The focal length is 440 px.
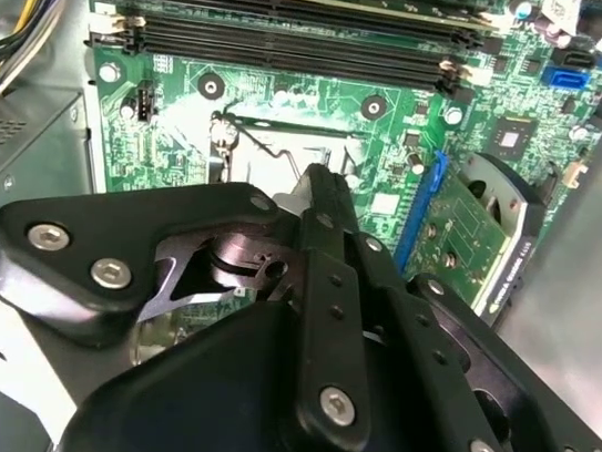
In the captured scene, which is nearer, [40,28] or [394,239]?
[40,28]

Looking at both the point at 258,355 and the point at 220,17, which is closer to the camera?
the point at 258,355

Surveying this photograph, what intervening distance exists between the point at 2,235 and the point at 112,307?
2.1 centimetres

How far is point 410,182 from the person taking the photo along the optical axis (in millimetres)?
230

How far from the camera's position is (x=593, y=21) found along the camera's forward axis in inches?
6.99

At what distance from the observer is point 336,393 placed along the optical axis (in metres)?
0.066

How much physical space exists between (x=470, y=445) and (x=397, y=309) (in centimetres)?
3.3

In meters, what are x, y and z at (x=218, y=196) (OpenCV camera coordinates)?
(-0.020, -0.007, 0.106)

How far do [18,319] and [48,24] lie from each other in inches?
5.81

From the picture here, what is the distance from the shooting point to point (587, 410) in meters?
0.225

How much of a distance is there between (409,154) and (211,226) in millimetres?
148

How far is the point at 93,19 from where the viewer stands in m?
0.156

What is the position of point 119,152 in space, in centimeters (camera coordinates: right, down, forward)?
(-8.7, -3.5, 20.7)

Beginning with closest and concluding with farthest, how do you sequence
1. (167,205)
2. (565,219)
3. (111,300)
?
(111,300)
(167,205)
(565,219)

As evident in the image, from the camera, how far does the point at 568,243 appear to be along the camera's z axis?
0.245m

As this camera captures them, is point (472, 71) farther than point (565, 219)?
No

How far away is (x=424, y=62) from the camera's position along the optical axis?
0.624 ft

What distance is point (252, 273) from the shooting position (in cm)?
11.3

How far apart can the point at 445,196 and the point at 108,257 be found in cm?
17.0

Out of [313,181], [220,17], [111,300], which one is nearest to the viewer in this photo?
[111,300]

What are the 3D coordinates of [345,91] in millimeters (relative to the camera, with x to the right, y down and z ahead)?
(20, -61, 199)

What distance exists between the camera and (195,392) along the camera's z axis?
0.064 m

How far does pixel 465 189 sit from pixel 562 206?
0.089 m
